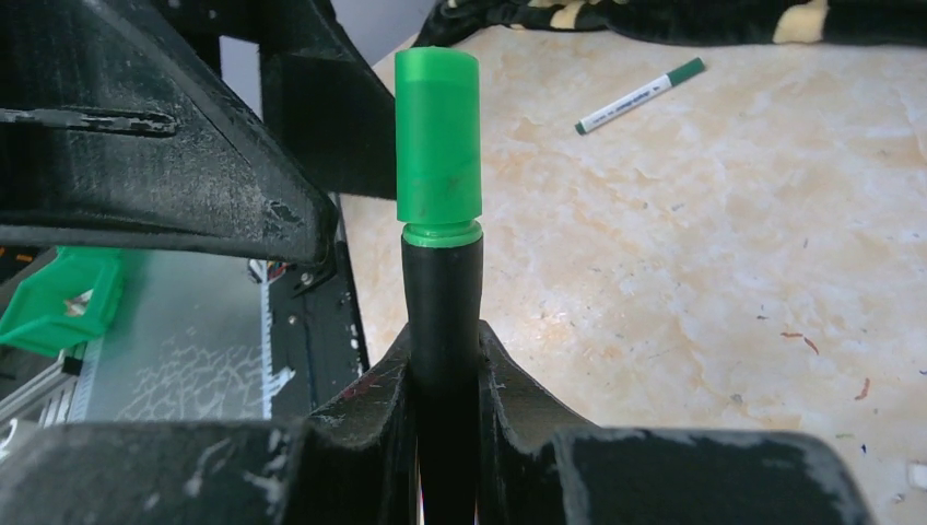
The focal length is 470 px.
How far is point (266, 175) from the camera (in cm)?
8.6
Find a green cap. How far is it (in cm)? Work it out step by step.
Location: (438, 201)
Opposite edges: (436, 48), (440, 246)
Size in pixels = sqrt((440 - 436)^2 + (246 - 48)^2) = 198 px
True size: about 3.5 cm
Distance from the camera = focal length * true size / size in pixels = 470 * 3.5 / 198 = 8.3 cm
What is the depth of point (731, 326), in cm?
32.0
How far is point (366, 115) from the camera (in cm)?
16.2
